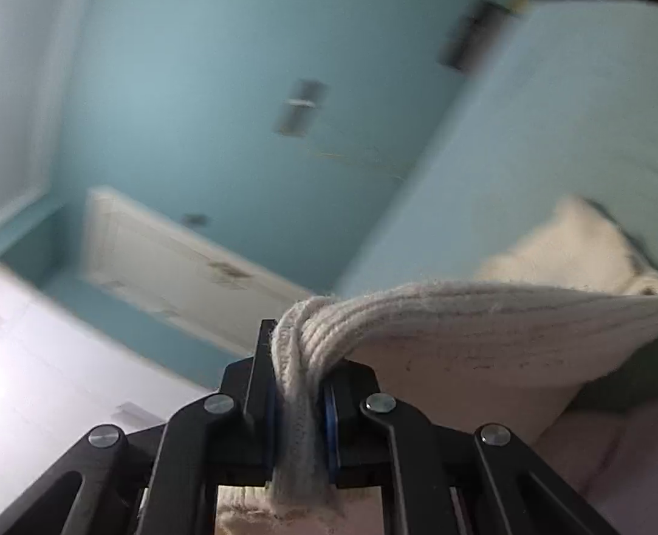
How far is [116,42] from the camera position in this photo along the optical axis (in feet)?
5.273

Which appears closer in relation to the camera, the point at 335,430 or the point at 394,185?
the point at 335,430

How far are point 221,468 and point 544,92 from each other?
783 mm

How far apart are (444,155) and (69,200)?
8.203 ft

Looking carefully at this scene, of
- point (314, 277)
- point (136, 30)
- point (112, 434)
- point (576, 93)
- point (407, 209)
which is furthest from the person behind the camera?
point (314, 277)

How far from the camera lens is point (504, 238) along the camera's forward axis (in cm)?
55.5

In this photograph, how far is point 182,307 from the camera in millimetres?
2598

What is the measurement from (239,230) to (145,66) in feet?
3.738

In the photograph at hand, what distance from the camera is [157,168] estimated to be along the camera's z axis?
2.026m

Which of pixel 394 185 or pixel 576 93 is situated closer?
pixel 576 93

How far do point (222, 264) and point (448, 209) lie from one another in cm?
183.8

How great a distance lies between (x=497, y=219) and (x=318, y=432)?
0.601 metres

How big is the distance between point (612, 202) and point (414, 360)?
41.9 centimetres

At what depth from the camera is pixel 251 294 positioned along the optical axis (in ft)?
8.096

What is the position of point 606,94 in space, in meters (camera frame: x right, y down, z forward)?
(0.434, -0.250, 0.410)

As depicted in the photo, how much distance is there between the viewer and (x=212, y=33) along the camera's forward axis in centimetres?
159.6

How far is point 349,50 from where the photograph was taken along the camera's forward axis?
1627 mm

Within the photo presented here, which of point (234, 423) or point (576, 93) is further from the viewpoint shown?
point (576, 93)

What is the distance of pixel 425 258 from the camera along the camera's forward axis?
78.5 cm

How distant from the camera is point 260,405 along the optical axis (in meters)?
0.083

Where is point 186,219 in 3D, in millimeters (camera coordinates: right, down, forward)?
(-888, -291, 2202)

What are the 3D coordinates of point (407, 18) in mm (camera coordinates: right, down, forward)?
(415, -1205, 1515)

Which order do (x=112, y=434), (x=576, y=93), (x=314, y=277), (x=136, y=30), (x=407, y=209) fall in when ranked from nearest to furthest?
(x=112, y=434)
(x=576, y=93)
(x=407, y=209)
(x=136, y=30)
(x=314, y=277)
